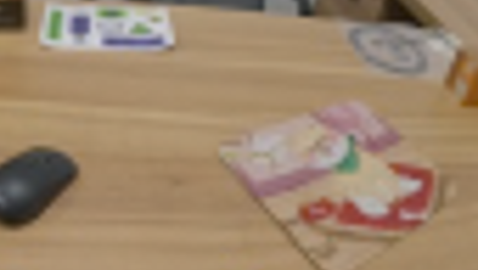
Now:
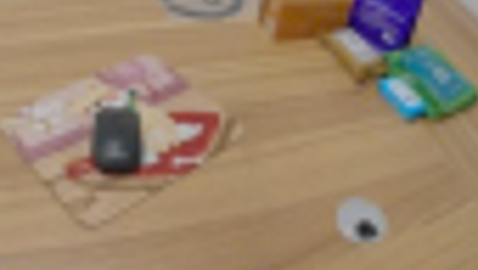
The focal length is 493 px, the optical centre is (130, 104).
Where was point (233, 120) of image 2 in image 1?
[445, 179]
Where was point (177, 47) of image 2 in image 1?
[380, 98]
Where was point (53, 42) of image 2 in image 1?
[256, 71]
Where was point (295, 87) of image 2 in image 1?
out of view
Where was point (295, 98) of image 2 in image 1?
out of view
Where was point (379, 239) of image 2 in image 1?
out of view
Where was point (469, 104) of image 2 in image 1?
out of view
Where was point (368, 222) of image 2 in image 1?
out of view
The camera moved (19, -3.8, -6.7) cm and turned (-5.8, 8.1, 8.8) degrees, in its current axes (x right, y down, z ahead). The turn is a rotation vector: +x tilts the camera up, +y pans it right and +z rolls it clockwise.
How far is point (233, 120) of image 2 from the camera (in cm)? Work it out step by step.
In image 1: (445, 179)
Lens distortion: too large to triangulate
Estimated depth ≈ 64.9 cm
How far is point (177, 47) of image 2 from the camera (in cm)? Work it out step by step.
In image 1: (380, 98)
Lens distortion: too large to triangulate
Estimated depth ≈ 77.0 cm
